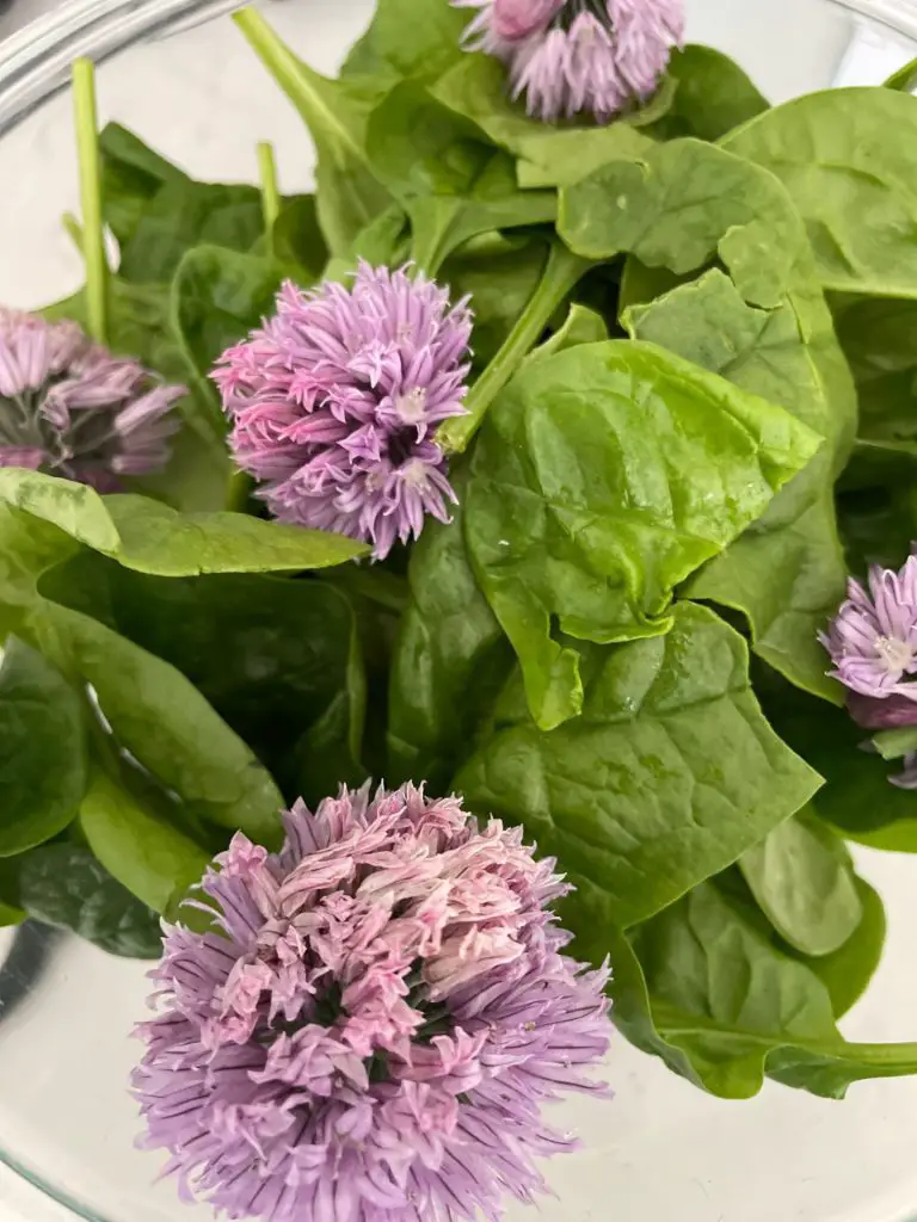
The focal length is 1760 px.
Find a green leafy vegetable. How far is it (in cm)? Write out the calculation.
Location: (613, 499)
Edges: (503, 627), (712, 377)
Size in the image = sqrt((712 - 503)**2 + (627 - 377)**2) = 326 px
True size ~ 4.0 cm
Depth = focal length * true size / size in the image = 1760 * 4.0 / 326 = 21.6 cm
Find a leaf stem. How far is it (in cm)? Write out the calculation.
Location: (91, 198)
Edges: (84, 59), (98, 343)
Size in the image = sqrt((98 - 84)**2 + (343 - 59)**2) = 284 px
True size ~ 4.1 cm
Depth = focal length * true size / size in the image = 1760 * 4.1 / 284 = 25.4 cm
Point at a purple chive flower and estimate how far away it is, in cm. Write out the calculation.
Location: (350, 405)
Edges: (322, 529), (382, 267)
Size in the image = sqrt((382 - 322)**2 + (529 - 267)**2) = 269 px
True size ~ 3.3 cm
Depth = focal length * true size / size in the image = 1760 * 3.3 / 269 = 21.6 cm
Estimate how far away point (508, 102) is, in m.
0.252
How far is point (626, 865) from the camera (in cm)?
21.8
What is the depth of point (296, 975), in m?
0.190
